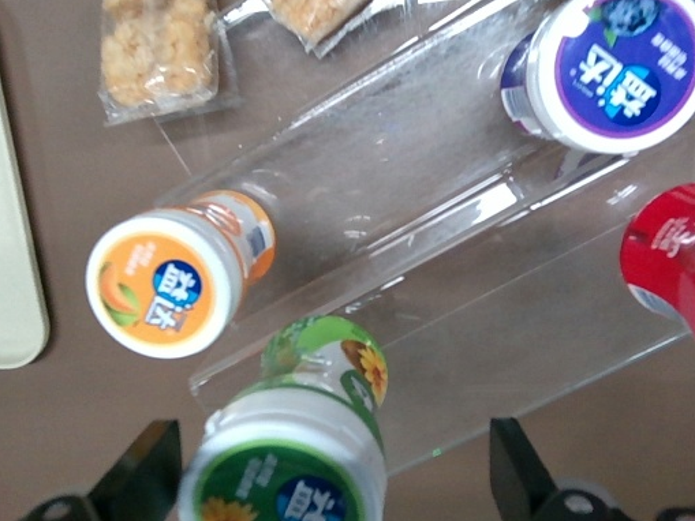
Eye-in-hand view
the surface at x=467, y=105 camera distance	0.308 metres
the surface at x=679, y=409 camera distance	0.358 metres
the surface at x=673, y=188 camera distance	0.180 metres
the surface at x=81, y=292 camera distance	0.389 metres
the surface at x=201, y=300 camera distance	0.194 metres
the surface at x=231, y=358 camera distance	0.227 metres
